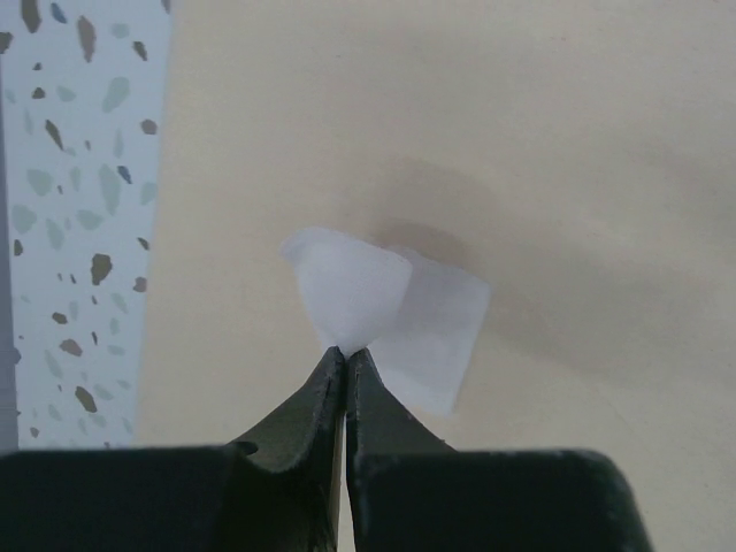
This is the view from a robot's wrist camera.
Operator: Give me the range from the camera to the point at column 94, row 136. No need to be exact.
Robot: 9 inches
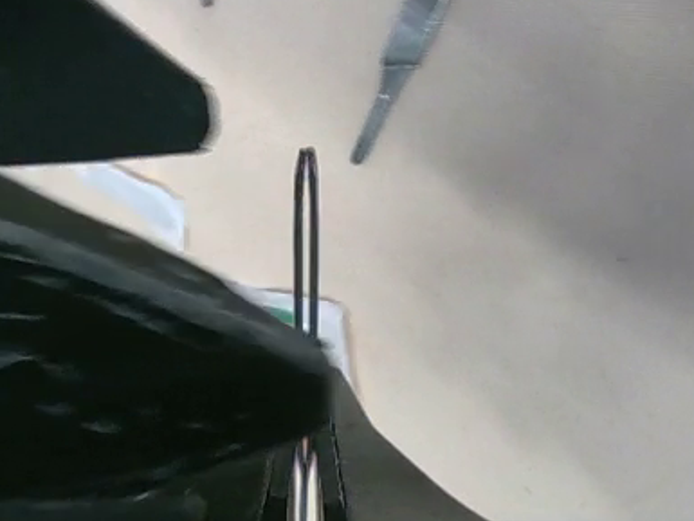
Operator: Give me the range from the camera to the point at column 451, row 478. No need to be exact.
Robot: 9 inches
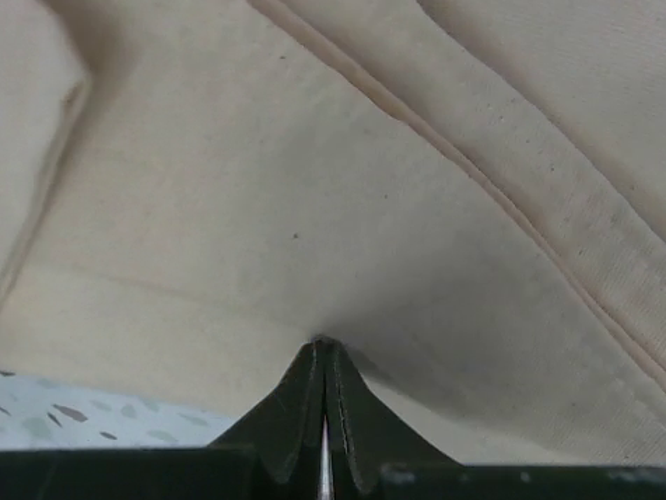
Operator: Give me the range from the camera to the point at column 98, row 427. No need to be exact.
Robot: 10 inches
